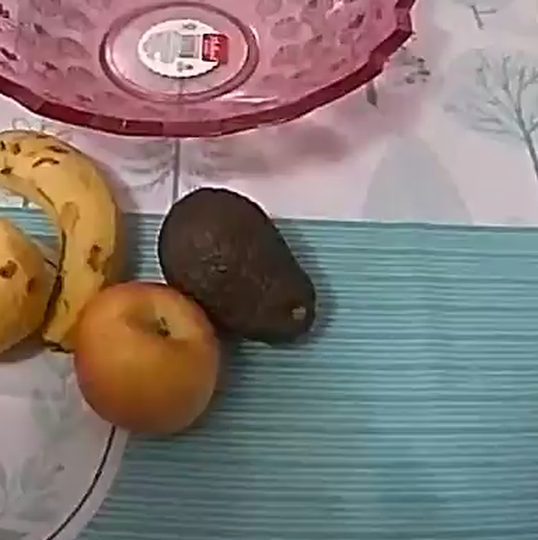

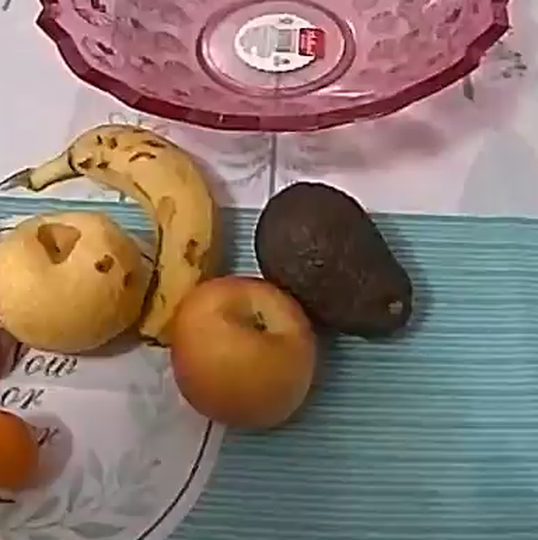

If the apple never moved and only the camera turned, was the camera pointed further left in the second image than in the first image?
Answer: yes
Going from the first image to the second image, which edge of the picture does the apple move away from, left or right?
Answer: left
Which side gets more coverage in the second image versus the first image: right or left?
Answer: left
